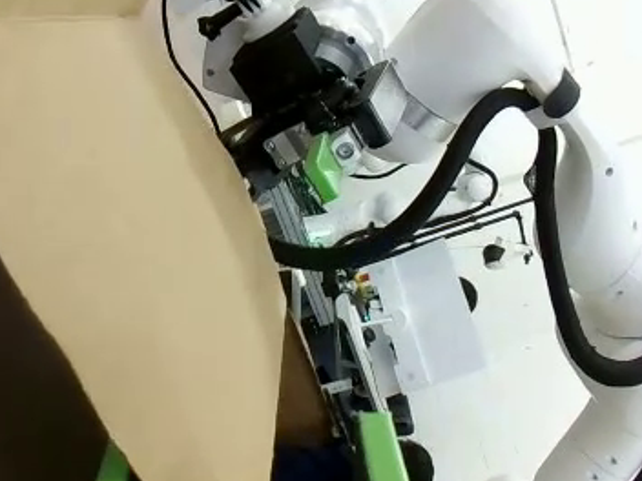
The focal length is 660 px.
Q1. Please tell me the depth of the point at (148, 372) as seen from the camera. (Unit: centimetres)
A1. 14 cm

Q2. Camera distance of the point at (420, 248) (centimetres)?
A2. 282 cm

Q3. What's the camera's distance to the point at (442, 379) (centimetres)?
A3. 258 cm

